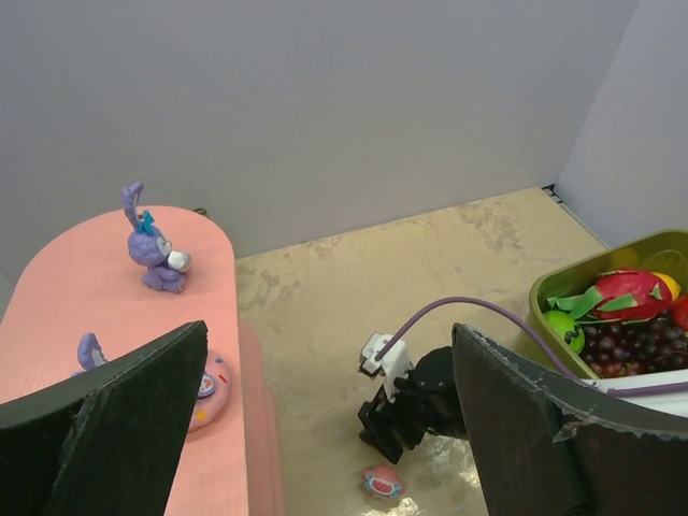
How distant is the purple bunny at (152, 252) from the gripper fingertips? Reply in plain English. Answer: Around 9.0in, I'd say.
